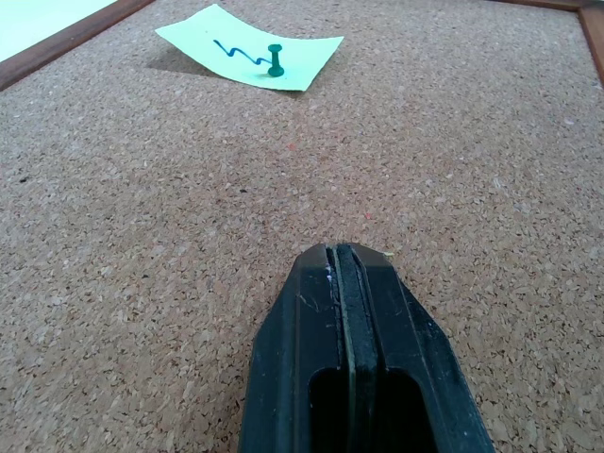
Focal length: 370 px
Prompt: Looking at this photo, what's the depth of the point at (519, 434)? [millimetres] A rough figure will do.
Response: 81

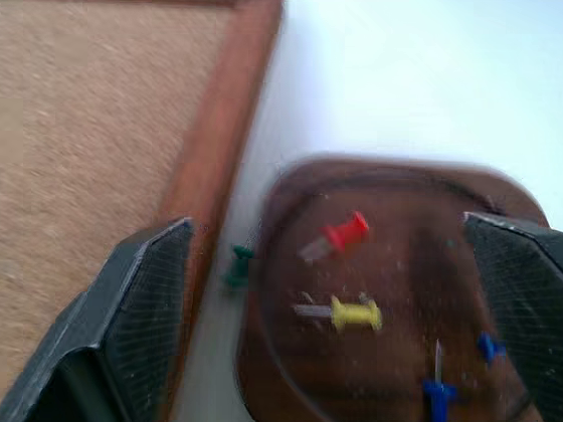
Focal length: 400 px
Prompt: Looking at this photo, what's the depth of the brown tray at (291, 412)? [millimetres] A rough figure will do.
Response: 100

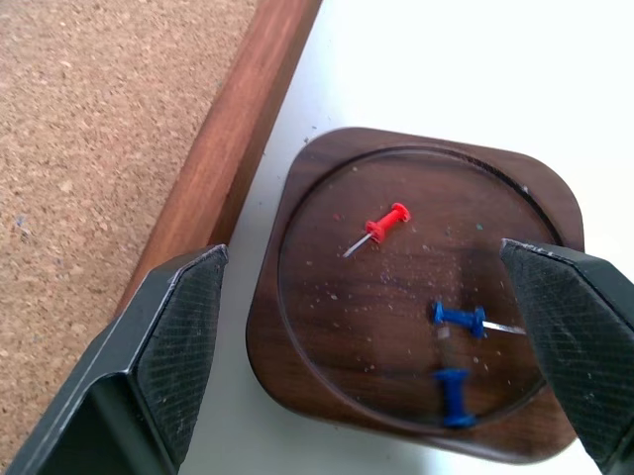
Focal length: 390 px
Prompt: Looking at this photo, what's the depth of the point at (108, 280)? [millimetres] A rough figure will do.
Response: 112

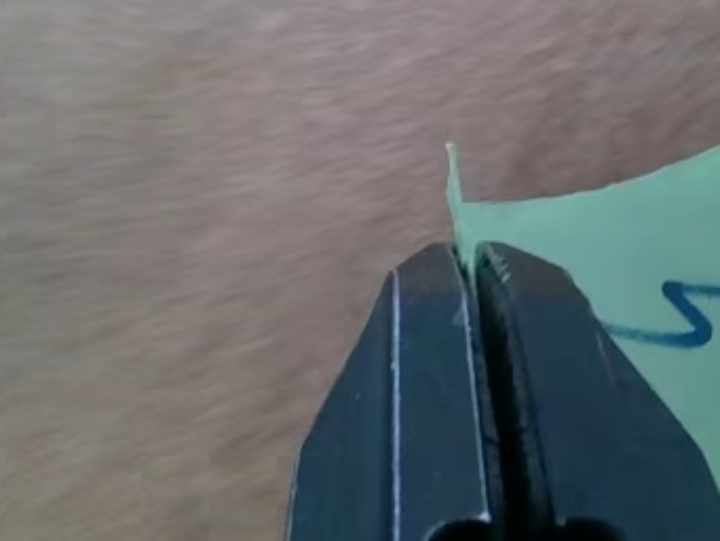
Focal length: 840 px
Prompt: Looking at this photo, what's the depth of the point at (486, 419)? [millimetres] A rough figure will do.
Response: 67

